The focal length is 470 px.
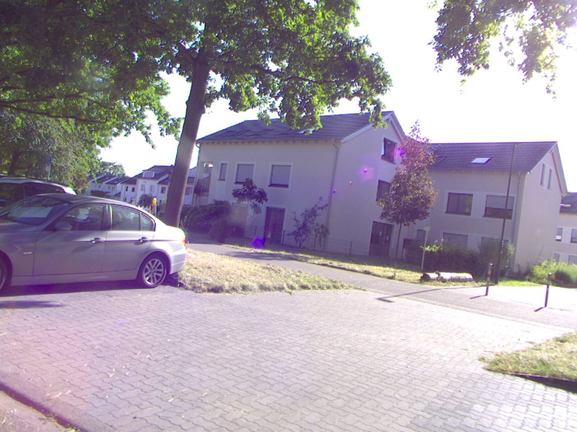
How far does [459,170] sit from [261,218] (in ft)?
47.6

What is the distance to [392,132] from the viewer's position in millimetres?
33278

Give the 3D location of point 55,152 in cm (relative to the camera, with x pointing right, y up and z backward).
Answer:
(-1772, 459, -3601)

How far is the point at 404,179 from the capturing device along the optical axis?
2804 cm

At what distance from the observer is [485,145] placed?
37257 mm

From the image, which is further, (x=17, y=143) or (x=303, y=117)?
(x=17, y=143)

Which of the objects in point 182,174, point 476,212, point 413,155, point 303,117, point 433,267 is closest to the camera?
point 182,174

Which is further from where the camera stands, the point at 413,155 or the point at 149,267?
the point at 413,155

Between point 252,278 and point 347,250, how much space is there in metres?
15.4

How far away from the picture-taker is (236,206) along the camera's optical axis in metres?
35.4

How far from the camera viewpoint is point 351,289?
1194cm

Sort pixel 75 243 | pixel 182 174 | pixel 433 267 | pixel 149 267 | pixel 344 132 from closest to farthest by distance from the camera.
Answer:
pixel 75 243 < pixel 149 267 < pixel 182 174 < pixel 433 267 < pixel 344 132

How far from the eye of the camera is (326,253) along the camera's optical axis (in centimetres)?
2627

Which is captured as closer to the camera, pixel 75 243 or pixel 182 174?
pixel 75 243

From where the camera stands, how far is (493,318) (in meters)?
10.2

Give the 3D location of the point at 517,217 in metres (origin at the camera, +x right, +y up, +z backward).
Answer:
(15.09, -0.09, -30.73)

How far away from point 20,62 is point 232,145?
2122 centimetres

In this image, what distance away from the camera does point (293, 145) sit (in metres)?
31.9

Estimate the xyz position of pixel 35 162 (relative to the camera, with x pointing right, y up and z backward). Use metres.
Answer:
(-20.69, 4.22, -38.76)

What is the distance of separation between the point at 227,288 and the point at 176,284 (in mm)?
937

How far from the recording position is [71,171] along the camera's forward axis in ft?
125

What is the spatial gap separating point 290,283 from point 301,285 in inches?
16.6

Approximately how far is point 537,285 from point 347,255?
10501 mm
